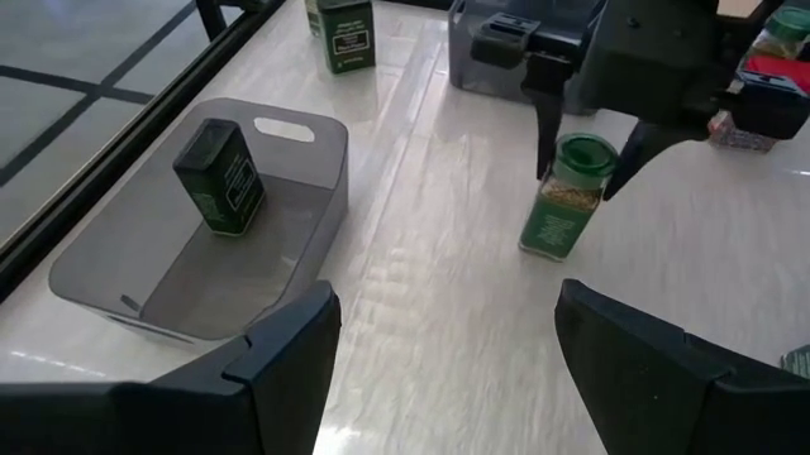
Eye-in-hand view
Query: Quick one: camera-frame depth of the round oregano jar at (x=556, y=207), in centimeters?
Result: In camera coordinates, the round oregano jar at (x=556, y=207) has a depth of 32.3 centimeters.
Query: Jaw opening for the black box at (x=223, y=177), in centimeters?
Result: The real width of the black box at (x=223, y=177) is roughly 6.4 centimeters.
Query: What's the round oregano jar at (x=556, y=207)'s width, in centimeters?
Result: The round oregano jar at (x=556, y=207) is roughly 4.5 centimeters across.
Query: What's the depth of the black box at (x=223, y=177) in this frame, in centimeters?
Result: The black box at (x=223, y=177) appears at a camera distance of 34.8 centimeters.
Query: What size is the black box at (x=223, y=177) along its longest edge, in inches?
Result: Lengthwise, the black box at (x=223, y=177) comes in at around 3.8 inches.
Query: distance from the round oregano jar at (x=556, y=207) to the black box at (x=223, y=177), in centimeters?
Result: The distance separating the round oregano jar at (x=556, y=207) and the black box at (x=223, y=177) is roughly 27.7 centimeters.
